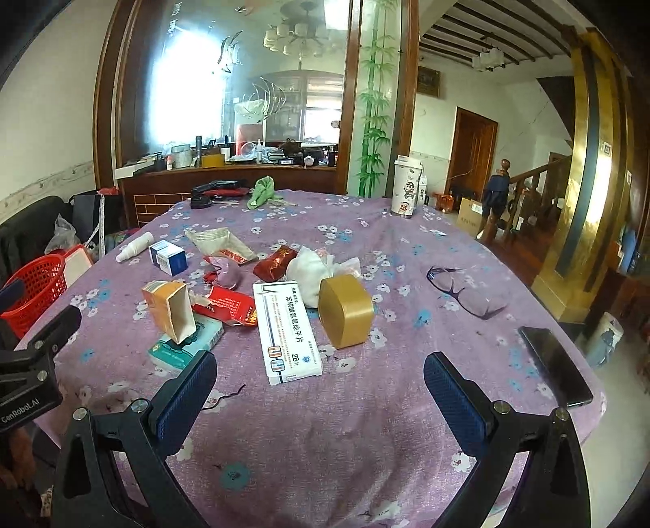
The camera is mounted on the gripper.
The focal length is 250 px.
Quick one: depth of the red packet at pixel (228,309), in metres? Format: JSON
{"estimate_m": 0.273}
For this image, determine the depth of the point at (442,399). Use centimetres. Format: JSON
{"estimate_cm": 8.2}
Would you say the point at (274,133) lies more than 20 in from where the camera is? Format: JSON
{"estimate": true}
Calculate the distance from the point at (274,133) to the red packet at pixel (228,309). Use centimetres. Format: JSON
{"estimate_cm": 105.3}
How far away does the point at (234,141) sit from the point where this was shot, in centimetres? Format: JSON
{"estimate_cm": 100.0}
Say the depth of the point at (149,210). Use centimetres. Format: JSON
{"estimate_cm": 105.4}
